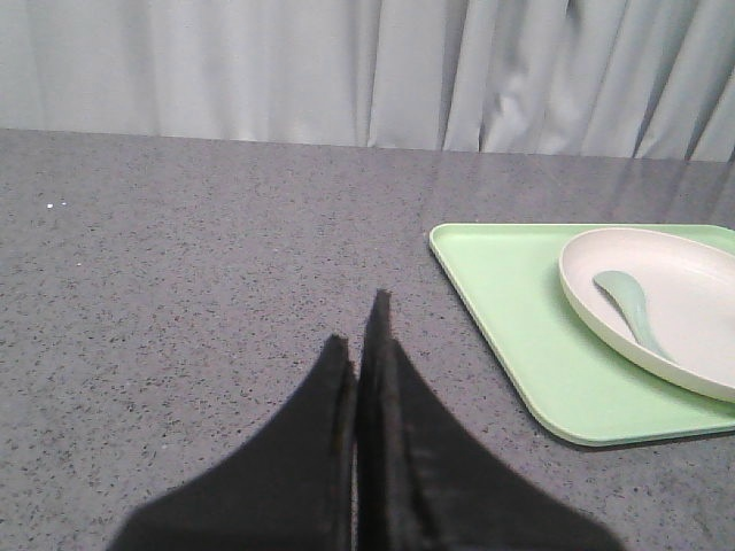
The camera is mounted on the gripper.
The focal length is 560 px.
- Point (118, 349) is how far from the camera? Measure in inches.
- It's 14.7 in away.
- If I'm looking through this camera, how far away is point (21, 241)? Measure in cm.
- I'd say 46.1 cm.
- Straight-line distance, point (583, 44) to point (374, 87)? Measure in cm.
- Around 28.4 cm, point to point.
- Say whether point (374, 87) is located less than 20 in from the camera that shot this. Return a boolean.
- false
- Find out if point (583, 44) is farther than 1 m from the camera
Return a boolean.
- false
